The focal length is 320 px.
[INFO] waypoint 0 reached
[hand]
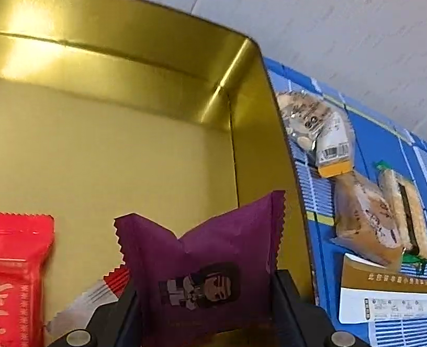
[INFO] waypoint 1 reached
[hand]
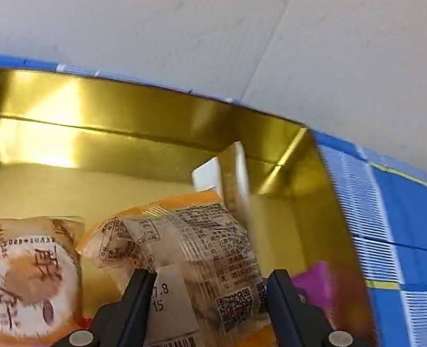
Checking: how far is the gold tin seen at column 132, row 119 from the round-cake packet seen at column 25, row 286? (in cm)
14.9cm
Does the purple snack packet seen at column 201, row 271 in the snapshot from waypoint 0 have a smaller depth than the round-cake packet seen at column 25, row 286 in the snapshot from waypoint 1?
Yes
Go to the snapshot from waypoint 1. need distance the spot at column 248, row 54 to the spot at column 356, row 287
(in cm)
25.4cm
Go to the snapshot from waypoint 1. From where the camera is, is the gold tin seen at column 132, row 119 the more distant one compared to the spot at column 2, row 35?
No
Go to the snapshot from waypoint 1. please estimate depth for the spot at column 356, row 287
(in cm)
17.7cm
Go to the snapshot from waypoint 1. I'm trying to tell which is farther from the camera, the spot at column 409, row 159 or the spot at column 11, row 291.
The spot at column 409, row 159
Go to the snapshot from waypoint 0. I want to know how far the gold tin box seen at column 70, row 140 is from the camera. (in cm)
16.9cm
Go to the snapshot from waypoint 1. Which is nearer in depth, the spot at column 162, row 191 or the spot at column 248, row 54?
The spot at column 162, row 191
